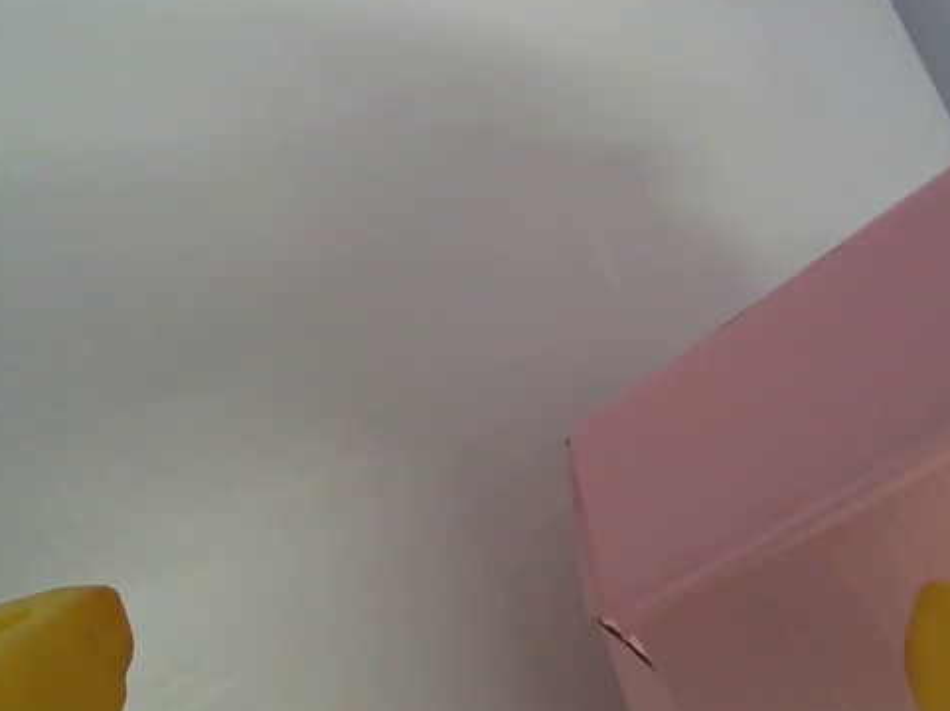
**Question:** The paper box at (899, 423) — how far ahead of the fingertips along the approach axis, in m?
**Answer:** 0.035 m

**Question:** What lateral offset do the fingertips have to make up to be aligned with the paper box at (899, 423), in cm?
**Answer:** right by 6.2 cm

